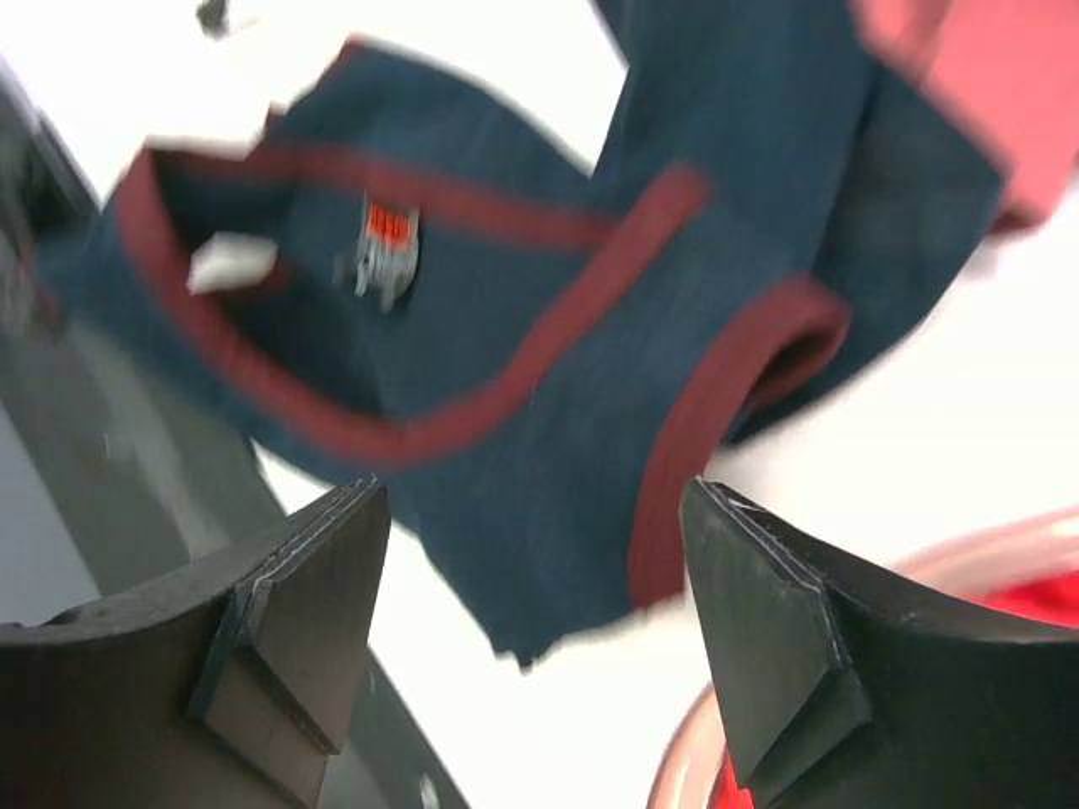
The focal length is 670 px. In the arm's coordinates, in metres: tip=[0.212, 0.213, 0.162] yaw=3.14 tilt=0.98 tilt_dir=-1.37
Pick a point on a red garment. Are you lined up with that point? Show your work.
Red garment: pixel (1051, 602)
Spot straight below the gripper: (630, 473)
Offset right in the picture ≈ 0.133 m
Offset up in the picture ≈ -0.035 m
Picture right, in the arm's axes = (cos(yaw), sin(yaw)) = (cos(3.14), sin(3.14)) = (-1.000, 0.002)
Picture up, in the arm's axes = (-sin(yaw), cos(yaw)) = (-0.002, -1.000)
Move = offset right × picture right + offset up × picture up = 0.133 × (-1.000, 0.002) + (-0.035) × (-0.002, -1.000) = (-0.133, 0.035) m
New position = tip + move = (0.212, 0.213) + (-0.133, 0.035) = (0.079, 0.248) m
Distance to move = √((-0.133)² + 0.035²) = 0.138 m
Lined up (within 0.02 m)? 0.138 ≥ 0.02, so no
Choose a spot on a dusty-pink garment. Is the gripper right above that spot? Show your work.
Dusty-pink garment: pixel (995, 59)
Spot straight below the gripper: (630, 473)
Offset right in the picture ≈ 0.133 m
Offset up in the picture ≈ 0.139 m
Picture right, in the arm's axes = (cos(yaw), sin(yaw)) = (cos(3.14), sin(3.14)) = (-1.000, 0.002)
Picture up, in the arm's axes = (-sin(yaw), cos(yaw)) = (-0.002, -1.000)
Move = offset right × picture right + offset up × picture up = 0.133 × (-1.000, 0.002) + 0.139 × (-0.002, -1.000) = (-0.133, -0.139) m
New position = tip + move = (0.212, 0.213) + (-0.133, -0.139) = (0.079, 0.074) m
Distance to move = √((-0.133)² + (-0.139)²) = 0.192 m
Lined up (within 0.02 m)? 0.192 ≥ 0.02, so no
